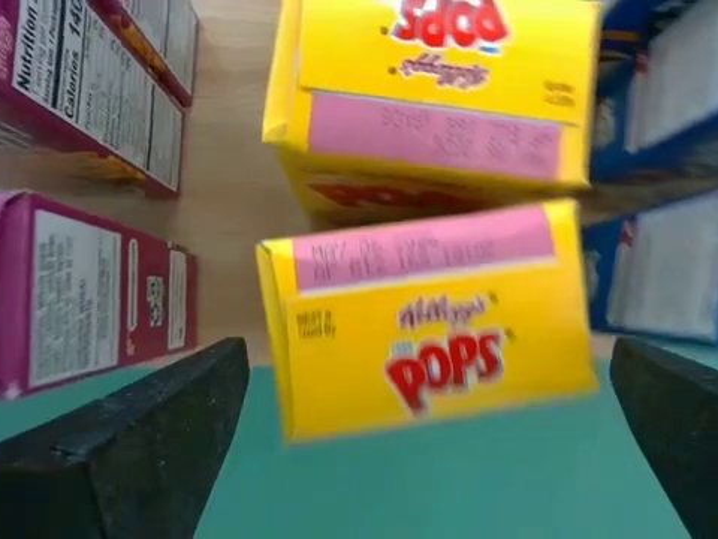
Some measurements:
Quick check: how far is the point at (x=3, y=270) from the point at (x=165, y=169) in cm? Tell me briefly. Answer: The segment joining the point at (x=3, y=270) and the point at (x=165, y=169) has a length of 11.3cm.
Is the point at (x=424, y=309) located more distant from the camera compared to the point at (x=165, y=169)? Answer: No
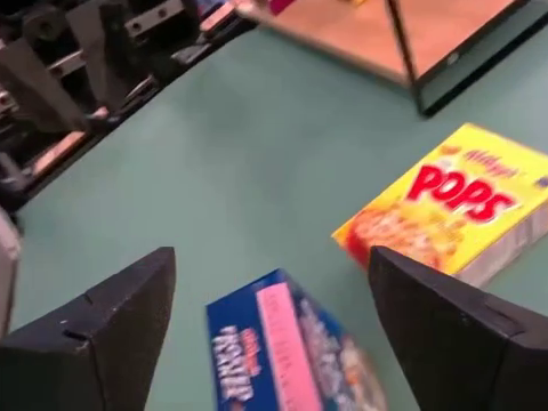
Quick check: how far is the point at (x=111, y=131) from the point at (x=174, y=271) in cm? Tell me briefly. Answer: The segment joining the point at (x=111, y=131) and the point at (x=174, y=271) has a length of 66.7cm.
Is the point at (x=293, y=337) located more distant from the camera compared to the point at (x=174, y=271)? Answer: Yes
